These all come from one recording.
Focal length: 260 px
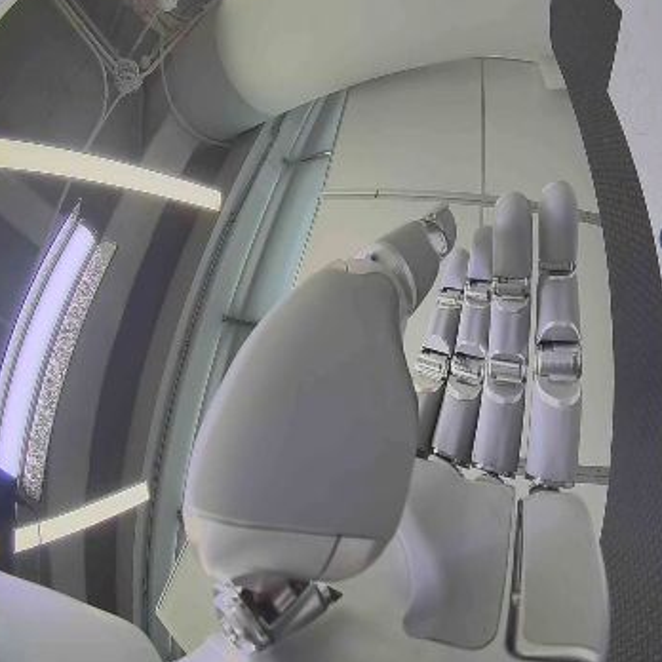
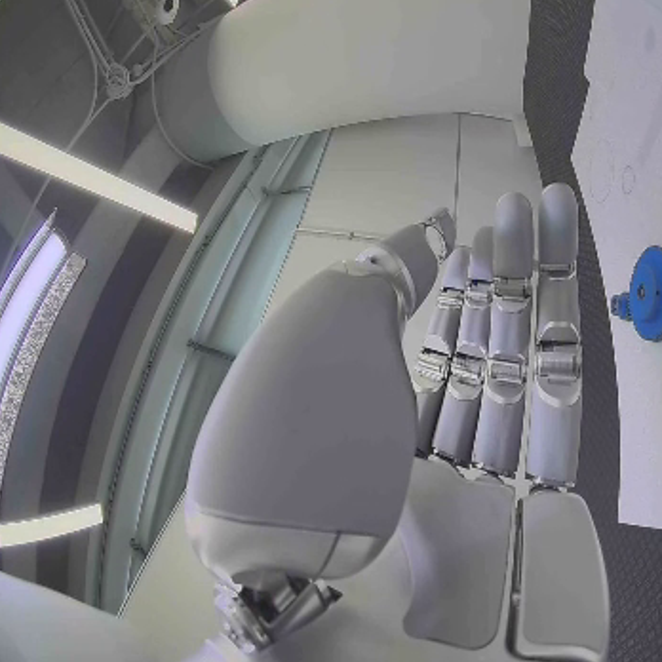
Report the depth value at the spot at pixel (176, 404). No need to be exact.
About 1.67 meters
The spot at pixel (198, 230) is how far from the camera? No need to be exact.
About 1.61 meters
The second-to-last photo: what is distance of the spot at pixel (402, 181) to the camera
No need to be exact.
About 1.07 meters
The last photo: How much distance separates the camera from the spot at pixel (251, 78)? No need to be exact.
About 1.15 meters
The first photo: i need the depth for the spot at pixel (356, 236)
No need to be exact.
About 1.11 meters
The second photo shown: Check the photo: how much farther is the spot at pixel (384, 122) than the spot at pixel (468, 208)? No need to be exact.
About 0.33 meters
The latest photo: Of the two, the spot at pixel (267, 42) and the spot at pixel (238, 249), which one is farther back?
The spot at pixel (238, 249)
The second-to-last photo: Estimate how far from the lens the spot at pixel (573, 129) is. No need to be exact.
About 0.71 meters
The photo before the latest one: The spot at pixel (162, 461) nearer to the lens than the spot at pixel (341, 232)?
No
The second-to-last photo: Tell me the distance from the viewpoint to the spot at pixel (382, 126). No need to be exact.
About 1.17 meters
